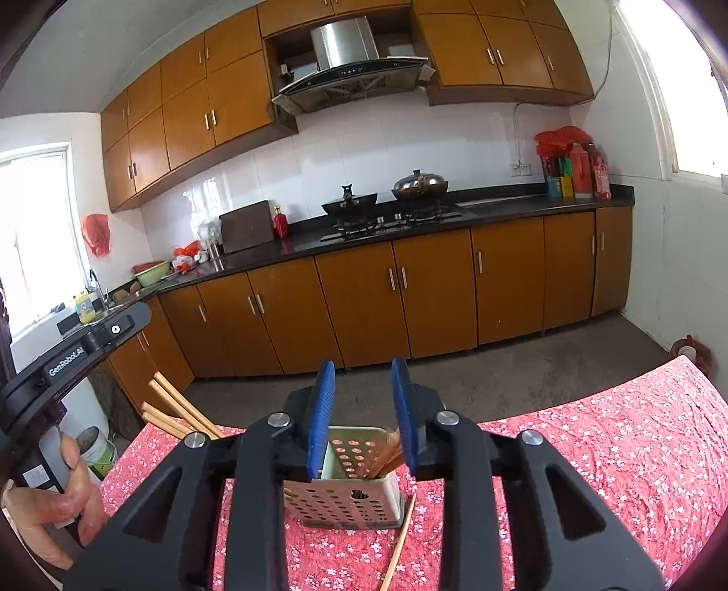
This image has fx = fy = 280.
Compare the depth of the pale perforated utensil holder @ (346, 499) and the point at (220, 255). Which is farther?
The point at (220, 255)
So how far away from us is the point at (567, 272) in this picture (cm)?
126.0 centimeters
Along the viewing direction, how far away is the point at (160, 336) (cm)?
149.3 centimeters
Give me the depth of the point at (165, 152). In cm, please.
135.5 centimeters
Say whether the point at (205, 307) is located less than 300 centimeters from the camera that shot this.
Yes
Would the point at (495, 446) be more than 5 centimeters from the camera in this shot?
Yes
